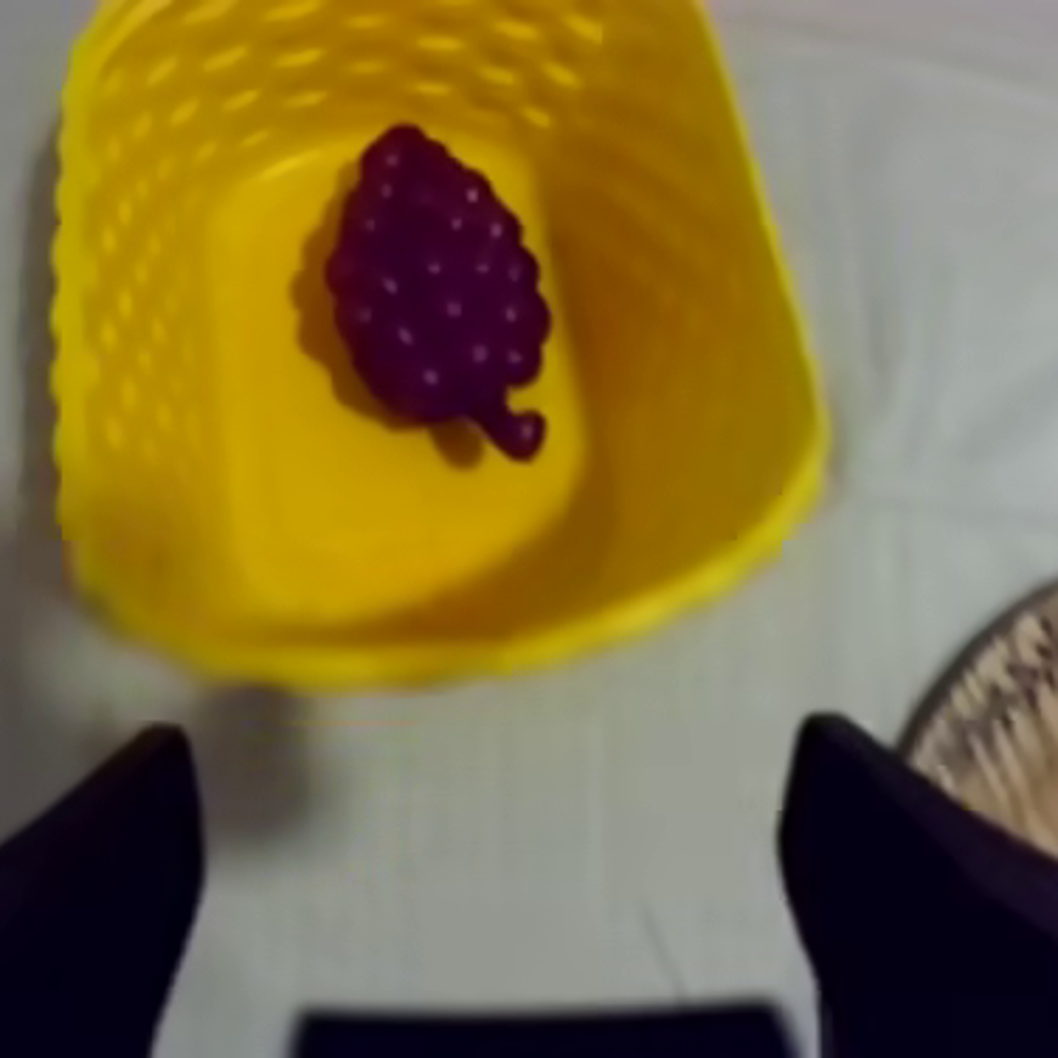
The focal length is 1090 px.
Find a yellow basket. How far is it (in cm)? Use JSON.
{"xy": [704, 257], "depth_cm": 31.0}
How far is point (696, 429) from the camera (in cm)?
32.2
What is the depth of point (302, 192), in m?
0.391
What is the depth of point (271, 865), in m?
0.340
